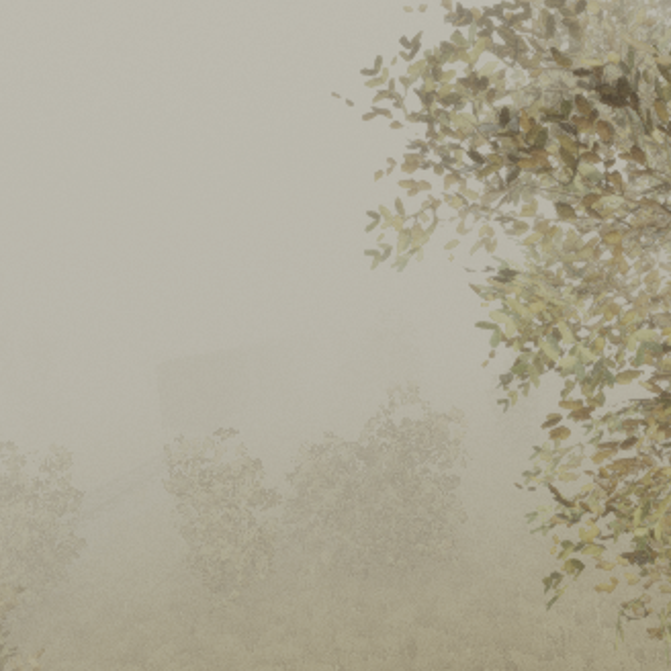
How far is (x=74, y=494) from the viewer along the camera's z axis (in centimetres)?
1607

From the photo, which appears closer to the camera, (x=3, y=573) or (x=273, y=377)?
(x=3, y=573)

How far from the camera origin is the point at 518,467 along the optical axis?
24.7 meters

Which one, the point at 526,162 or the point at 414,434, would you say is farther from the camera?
the point at 414,434

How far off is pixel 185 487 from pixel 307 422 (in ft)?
88.4

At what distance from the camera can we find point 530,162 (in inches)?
140

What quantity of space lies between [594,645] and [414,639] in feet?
11.4

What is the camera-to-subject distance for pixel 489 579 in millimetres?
15629

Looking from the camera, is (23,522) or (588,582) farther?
(23,522)

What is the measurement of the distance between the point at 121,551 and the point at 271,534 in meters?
8.04

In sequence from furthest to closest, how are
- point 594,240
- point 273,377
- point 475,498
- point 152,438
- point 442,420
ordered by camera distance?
1. point 273,377
2. point 152,438
3. point 475,498
4. point 442,420
5. point 594,240

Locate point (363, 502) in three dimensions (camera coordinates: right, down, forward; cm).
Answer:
(73, 417, 1666)

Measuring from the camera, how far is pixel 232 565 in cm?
1531

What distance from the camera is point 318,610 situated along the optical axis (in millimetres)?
14745

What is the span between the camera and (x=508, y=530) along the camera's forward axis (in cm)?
1853

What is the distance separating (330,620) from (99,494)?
17280mm

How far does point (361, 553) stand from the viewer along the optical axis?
54.0ft

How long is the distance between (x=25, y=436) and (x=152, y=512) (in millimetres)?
33537

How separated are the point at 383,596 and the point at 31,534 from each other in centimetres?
829

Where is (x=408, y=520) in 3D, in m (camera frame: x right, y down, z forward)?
(1.85, 4.59, 16.48)

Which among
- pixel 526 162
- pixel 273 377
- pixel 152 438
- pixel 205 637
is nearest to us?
pixel 526 162
